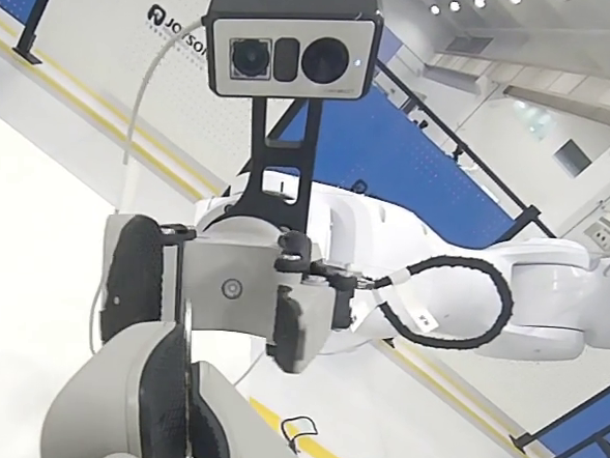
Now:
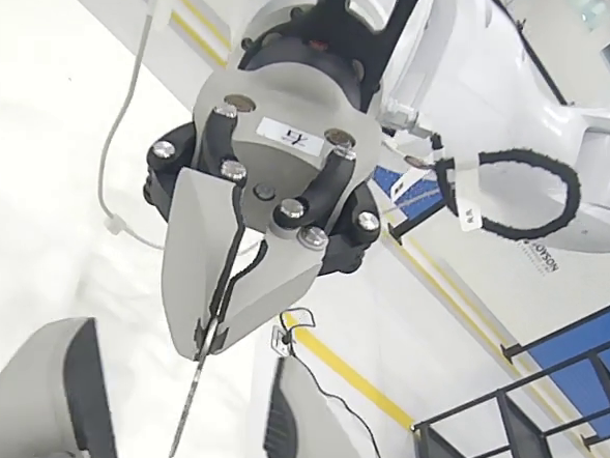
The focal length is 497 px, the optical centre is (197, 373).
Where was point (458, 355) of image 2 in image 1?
[467, 450]
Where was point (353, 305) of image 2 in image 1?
[352, 408]
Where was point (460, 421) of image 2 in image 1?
out of view
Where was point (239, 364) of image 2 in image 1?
out of view
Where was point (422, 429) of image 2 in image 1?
out of view
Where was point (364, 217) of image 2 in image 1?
moved
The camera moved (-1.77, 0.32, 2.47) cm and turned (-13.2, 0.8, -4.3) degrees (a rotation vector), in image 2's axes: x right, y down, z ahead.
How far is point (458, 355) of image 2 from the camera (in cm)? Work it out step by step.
In image 1: (467, 450)
Lens distortion: small
Without the rotation = (467, 450) rotated by (13.2, -0.8, 4.3) degrees = (452, 354)
Disparity in x = 452 - 458 = -6 px, too small to triangulate
Depth: about 323.6 cm
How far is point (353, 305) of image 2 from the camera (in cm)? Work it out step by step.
In image 1: (352, 408)
Lens distortion: small
Without the rotation = (352, 408) rotated by (13.2, -0.8, 4.3) degrees = (347, 304)
Disparity in x = 347 - 353 = -6 px, too small to triangulate
Depth: about 256.2 cm
